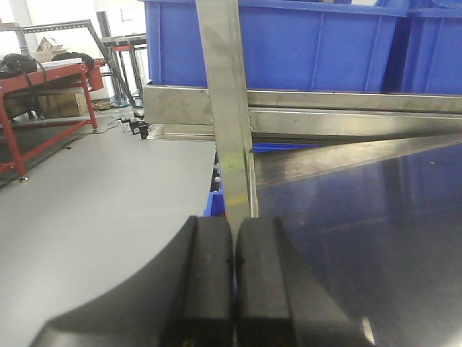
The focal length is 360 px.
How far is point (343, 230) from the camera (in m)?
0.374
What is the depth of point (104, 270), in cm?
148.2
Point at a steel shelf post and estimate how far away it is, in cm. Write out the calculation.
Pixel: (229, 123)
Endpoints: (213, 121), (248, 116)
Size in the image = √((248 − 213)² + (121 − 116)²) = 35 px
True size ≈ 6.2 cm
Depth = focal length × true size ÷ size in the image = 360 × 6.2 ÷ 35 = 63.8 cm
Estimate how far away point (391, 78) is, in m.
0.711
